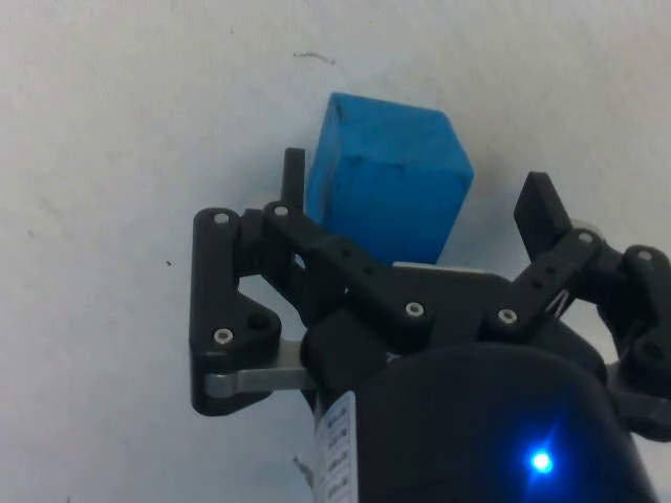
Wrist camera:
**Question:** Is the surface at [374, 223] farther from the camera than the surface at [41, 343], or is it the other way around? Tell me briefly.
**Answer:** The surface at [41, 343] is the farther one.

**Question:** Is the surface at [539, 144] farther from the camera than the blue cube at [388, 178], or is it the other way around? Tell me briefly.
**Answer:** The surface at [539, 144] is the farther one.

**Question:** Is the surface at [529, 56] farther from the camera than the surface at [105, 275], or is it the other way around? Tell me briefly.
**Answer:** The surface at [105, 275] is the farther one.

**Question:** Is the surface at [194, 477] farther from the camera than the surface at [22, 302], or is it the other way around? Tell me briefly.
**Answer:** The surface at [194, 477] is the farther one.

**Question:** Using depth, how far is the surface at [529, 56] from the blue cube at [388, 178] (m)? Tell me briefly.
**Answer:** It comes to 0.083 metres.

